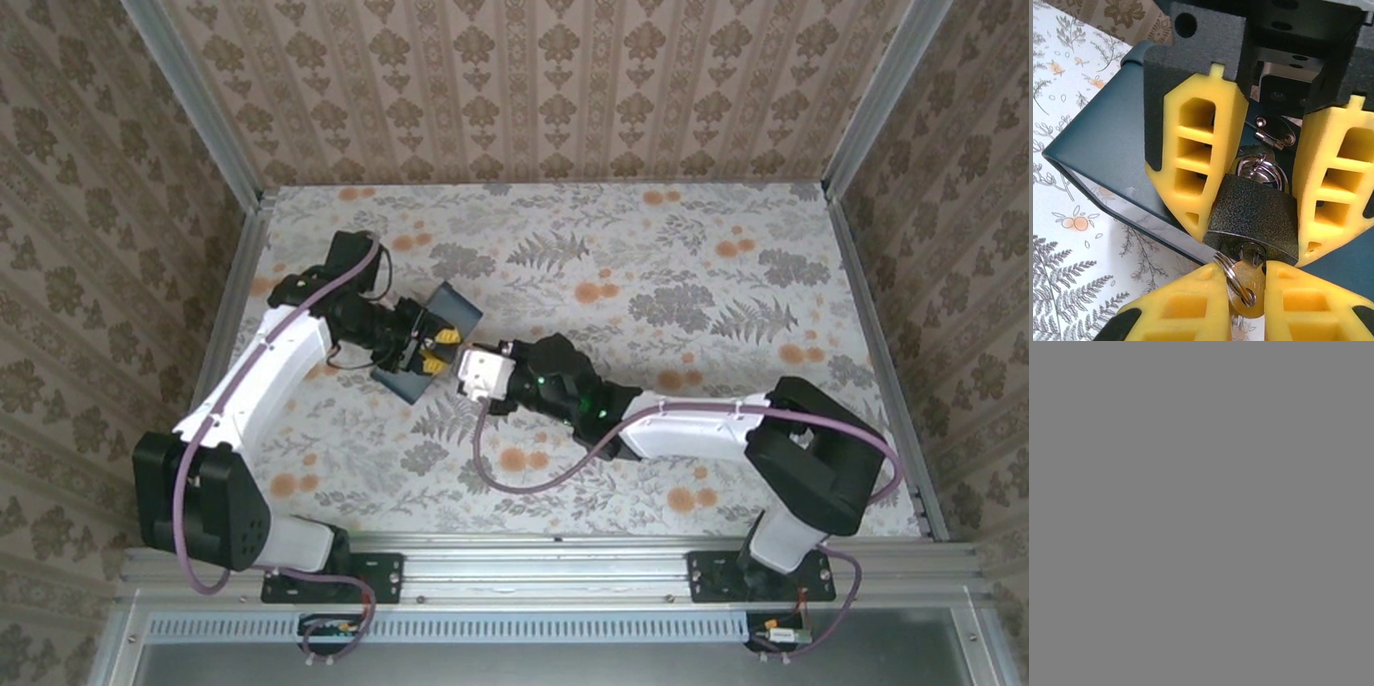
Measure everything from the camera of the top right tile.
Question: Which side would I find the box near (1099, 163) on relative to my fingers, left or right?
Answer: Should be left.

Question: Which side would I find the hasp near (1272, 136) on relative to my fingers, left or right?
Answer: Should be right.

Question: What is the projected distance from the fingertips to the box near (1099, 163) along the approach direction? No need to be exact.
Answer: 3 centimeters or so.

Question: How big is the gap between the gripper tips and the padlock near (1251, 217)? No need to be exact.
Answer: Distance is 2 centimeters.

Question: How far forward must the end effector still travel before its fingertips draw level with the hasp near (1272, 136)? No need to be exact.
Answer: About 6 centimeters, forward only.

